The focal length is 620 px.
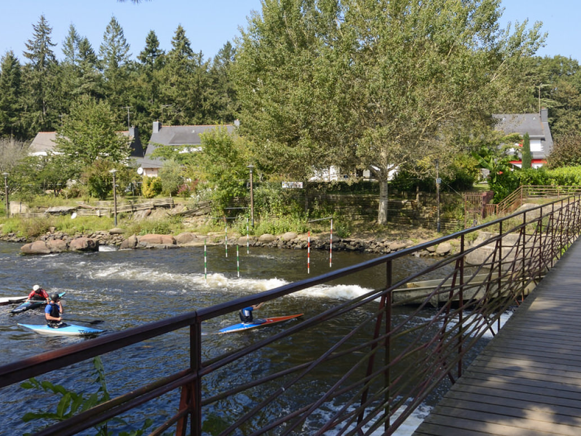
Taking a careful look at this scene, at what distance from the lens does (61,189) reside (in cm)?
4292

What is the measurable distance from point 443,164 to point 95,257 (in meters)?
16.0

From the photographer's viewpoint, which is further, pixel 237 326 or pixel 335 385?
pixel 237 326

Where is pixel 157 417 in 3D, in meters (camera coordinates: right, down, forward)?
(-1.92, 2.89, 9.06)

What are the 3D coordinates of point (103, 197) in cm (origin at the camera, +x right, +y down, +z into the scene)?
(-1199, -131, 4020)

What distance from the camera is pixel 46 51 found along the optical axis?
78.8 metres

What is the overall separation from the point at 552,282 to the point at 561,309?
164 cm

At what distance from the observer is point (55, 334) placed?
1372 centimetres

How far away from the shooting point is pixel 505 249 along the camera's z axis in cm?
1793

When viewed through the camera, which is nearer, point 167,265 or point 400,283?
point 400,283

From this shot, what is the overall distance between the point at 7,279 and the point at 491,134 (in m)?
23.7

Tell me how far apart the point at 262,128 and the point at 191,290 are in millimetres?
11128

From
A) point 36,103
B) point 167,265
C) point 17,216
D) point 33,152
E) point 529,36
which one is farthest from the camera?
point 36,103

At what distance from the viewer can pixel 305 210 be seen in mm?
32396

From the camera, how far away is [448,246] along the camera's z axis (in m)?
25.5

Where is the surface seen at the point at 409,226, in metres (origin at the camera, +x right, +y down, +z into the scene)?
(5.87, 0.43, 30.51)

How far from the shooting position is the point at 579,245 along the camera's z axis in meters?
12.3

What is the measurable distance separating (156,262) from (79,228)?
10032mm

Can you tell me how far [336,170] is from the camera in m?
32.0

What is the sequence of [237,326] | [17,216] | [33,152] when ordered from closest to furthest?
[237,326] → [17,216] → [33,152]

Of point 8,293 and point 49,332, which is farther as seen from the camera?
point 8,293

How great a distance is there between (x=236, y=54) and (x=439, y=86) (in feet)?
36.3

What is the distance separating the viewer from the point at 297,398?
977cm
